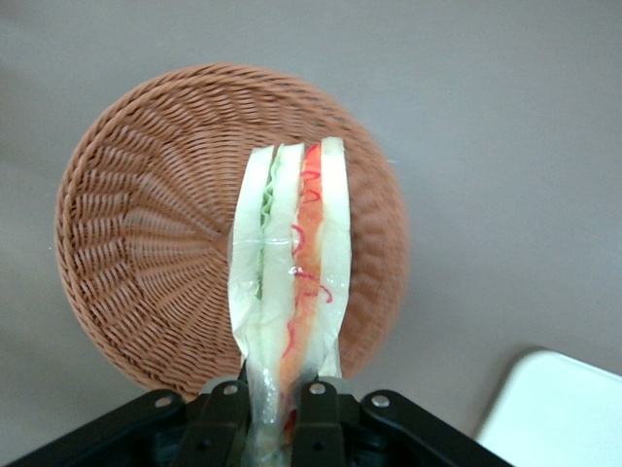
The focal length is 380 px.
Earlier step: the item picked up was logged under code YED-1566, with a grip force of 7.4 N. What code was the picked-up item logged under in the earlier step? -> YED-1566
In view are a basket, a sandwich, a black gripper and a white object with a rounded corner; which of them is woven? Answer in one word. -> Basket
Tell me the distance between the tray located at x=558, y=413 and the basket located at x=136, y=244. Round it. Answer in a sentence. -> In the real scene, the tray located at x=558, y=413 and the basket located at x=136, y=244 are separated by 0.45 metres, point to point.
Let me know the depth of the basket located at x=136, y=244. Round it. Answer in a sentence. -> Judging by eye, the basket located at x=136, y=244 is 0.35 metres from the camera.
In this image, which is closer: the spot at pixel x=29, y=427 or the spot at pixel x=54, y=63? Answer in a sentence. -> The nearer to the camera, of the spot at pixel x=29, y=427 and the spot at pixel x=54, y=63, is the spot at pixel x=54, y=63.
Tell me if the sandwich located at x=292, y=282 is beyond 0.1 metres from the camera. (Y/N) -> Y.
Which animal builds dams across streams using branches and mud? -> The beaver
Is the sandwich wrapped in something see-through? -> Yes, the sandwich is in a clear plastic wrapper.
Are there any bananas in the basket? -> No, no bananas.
